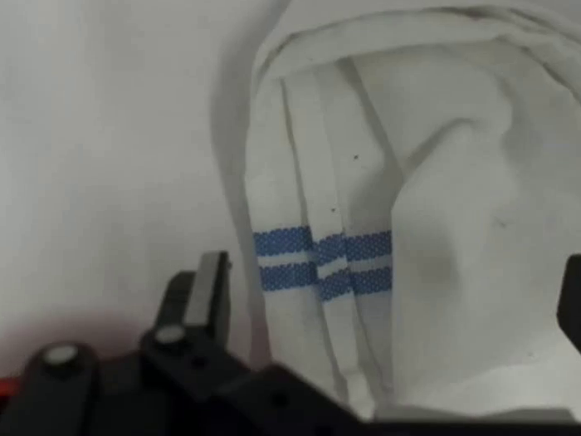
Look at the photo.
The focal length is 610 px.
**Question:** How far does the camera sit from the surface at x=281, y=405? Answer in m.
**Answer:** 0.090 m

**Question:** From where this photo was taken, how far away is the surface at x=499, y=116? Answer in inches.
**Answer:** 7.8 in

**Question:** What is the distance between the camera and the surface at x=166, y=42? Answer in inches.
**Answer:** 8.2 in

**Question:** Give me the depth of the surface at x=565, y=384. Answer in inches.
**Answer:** 8.5 in

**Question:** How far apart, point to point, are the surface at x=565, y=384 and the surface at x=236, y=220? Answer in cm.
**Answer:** 13.1 cm

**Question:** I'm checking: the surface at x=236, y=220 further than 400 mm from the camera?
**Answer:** No

